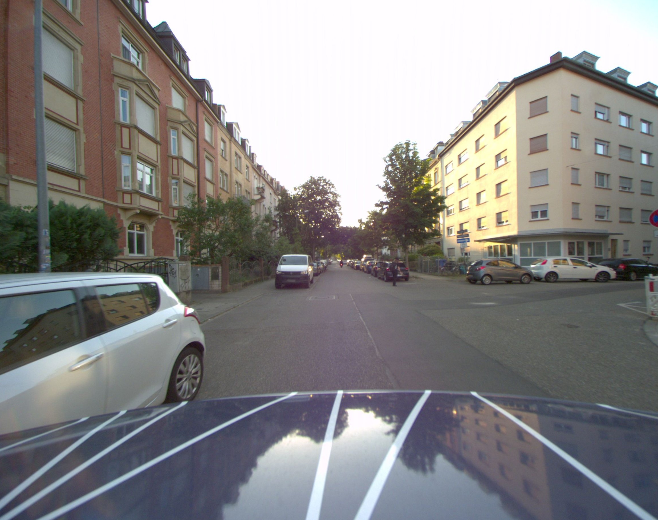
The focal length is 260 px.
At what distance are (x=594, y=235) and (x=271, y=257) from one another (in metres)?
26.7

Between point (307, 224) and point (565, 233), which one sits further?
point (307, 224)

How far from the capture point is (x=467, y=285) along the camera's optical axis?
50.4ft

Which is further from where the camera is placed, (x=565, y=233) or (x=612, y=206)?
(x=612, y=206)

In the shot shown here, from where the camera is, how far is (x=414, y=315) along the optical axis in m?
7.35

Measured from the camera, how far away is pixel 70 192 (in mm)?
11652

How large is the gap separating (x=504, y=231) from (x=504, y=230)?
0.13m

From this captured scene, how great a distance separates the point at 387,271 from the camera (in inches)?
593

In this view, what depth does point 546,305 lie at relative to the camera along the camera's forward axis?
8433 mm

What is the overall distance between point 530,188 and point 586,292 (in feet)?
43.3

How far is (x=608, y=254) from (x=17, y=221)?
34.0 m

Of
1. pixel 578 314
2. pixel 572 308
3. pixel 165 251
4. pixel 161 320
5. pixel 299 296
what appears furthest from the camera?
pixel 165 251

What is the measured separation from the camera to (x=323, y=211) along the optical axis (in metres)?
41.4

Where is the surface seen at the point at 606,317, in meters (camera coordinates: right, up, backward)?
(7.75, -1.60, -6.85)

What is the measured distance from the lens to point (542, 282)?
1589cm

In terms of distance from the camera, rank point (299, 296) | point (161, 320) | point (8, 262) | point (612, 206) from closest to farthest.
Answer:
point (161, 320), point (8, 262), point (299, 296), point (612, 206)

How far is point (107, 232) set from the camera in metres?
6.16

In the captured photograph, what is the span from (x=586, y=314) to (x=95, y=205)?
19.8 m

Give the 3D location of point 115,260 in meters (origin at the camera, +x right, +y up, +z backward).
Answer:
(-5.05, -0.01, -6.44)

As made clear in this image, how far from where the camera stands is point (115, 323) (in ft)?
8.68

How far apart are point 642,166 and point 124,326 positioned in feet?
127

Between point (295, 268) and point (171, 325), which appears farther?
point (295, 268)

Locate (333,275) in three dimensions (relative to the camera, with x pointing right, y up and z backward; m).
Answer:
(0.55, -1.62, -26.64)
